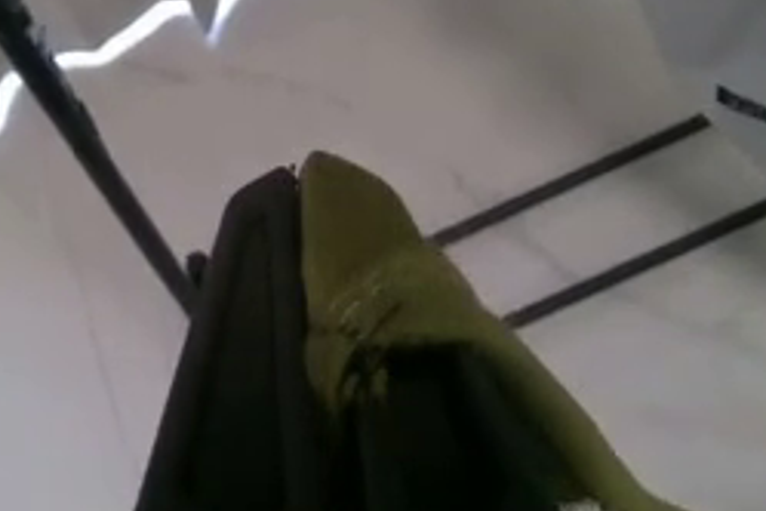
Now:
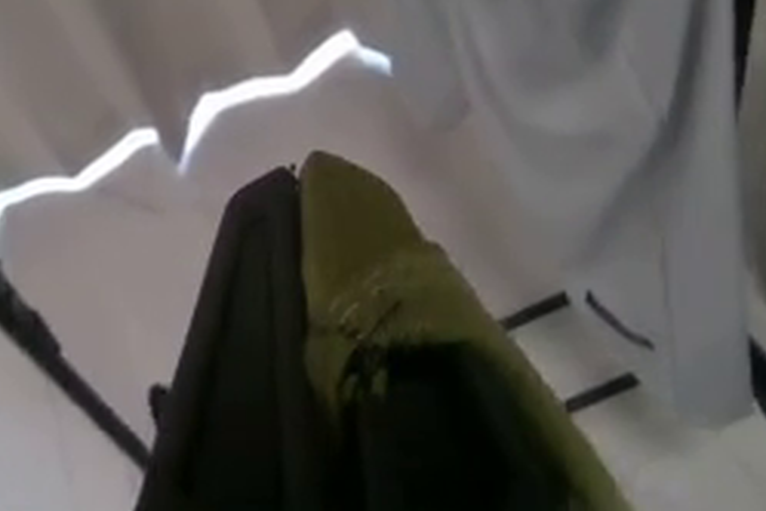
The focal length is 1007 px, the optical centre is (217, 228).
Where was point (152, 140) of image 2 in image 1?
[182, 9]
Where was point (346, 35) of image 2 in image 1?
out of view
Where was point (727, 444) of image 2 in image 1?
out of view
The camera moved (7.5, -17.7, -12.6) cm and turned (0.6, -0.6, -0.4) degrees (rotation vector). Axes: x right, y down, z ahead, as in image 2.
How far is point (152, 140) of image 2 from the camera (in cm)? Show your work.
Match in image 1: (182, 9)
Lens distortion: small
Without the rotation = (182, 9) rotated by (-0.6, 0.6, 0.4) degrees = (194, 20)
Shift in y = 20 - 140 = -120 px
Pixels from centre = 20 - 228 = -208 px
Depth = (focal length * move down - pixels from centre * move ahead) / shift = (1007 * (-17.7) - (-208) * (-12.6)) / (-120) = (-17823.9 - 2620.8) / (-120) = -20444.7 / (-120) = 170.4 cm
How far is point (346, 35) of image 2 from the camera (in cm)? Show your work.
Match in image 1: out of view, so can't triangulate
Depth ≈ 172.8 cm
